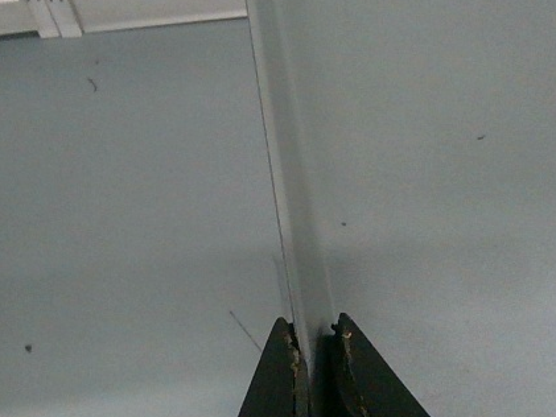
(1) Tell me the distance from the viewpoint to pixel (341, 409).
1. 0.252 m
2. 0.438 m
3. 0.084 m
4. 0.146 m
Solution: 3
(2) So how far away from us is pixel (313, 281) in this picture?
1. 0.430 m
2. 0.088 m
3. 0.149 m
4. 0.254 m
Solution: 2
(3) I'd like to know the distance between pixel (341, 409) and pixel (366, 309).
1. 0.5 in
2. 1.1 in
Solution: 2
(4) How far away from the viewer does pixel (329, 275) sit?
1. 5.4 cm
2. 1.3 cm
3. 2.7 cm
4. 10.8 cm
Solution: 4
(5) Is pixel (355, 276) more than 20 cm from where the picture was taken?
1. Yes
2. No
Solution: 2
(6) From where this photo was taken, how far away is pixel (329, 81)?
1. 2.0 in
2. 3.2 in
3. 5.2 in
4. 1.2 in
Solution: 3
